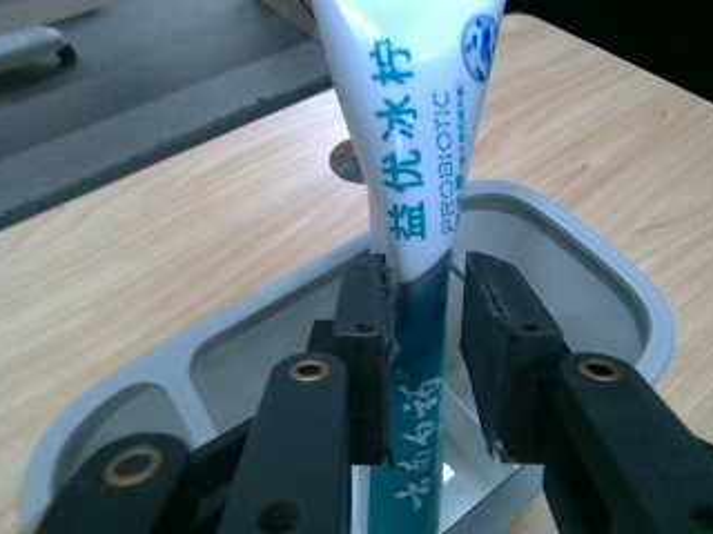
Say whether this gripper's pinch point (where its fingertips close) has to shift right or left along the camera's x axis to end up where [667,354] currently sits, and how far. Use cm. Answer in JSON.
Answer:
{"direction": "right", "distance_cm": 6.0}

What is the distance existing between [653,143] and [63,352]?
388 millimetres

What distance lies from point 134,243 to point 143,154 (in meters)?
1.082

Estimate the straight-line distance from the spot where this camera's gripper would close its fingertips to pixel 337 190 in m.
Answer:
0.208

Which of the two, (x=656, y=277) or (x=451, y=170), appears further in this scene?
(x=656, y=277)

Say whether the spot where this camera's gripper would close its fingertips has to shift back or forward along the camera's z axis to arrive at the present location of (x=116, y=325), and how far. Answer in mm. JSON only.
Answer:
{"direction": "forward", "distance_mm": 144}

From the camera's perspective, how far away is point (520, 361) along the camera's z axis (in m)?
0.074

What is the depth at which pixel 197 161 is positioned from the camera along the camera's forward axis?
1.091 ft

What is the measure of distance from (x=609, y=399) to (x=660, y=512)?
0.018m

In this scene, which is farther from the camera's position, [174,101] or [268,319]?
[174,101]

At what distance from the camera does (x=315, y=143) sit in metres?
0.340

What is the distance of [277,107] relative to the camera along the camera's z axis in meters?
1.363

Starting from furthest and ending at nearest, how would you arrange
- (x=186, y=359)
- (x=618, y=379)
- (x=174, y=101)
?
(x=174, y=101), (x=186, y=359), (x=618, y=379)

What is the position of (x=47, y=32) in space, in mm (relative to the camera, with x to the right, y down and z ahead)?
(-898, -685, 1438)

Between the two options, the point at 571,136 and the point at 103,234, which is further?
the point at 571,136

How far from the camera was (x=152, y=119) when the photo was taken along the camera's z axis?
4.429ft

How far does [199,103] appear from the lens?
4.554ft

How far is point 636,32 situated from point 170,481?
133.1cm

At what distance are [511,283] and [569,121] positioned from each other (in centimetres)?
30.9

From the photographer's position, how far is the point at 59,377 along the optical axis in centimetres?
24.0

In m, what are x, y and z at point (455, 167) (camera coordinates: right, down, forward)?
(0.017, -0.017, 0.084)

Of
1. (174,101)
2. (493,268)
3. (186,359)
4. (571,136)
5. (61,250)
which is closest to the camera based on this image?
(493,268)

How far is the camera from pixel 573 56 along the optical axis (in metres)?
0.401

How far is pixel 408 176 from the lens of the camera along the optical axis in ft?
0.273

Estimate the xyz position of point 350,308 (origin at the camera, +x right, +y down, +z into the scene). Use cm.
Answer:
(-0.1, 0.7, 8.2)

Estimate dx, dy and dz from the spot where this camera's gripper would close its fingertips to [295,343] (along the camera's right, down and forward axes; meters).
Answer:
(-0.031, 0.013, 0.017)

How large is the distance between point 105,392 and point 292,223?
191mm
